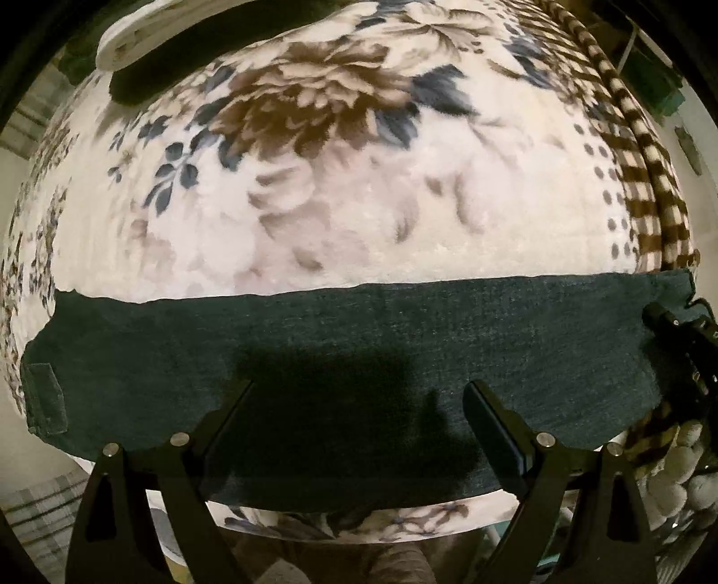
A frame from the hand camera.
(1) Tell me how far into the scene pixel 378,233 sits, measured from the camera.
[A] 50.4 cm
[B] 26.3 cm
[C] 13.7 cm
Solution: [C] 13.7 cm
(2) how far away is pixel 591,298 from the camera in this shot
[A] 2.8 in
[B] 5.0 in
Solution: [B] 5.0 in
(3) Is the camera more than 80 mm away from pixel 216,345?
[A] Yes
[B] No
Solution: [A] Yes
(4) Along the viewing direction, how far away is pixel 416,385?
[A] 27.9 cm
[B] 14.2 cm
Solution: [B] 14.2 cm
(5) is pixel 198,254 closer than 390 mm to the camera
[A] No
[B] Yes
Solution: [B] Yes
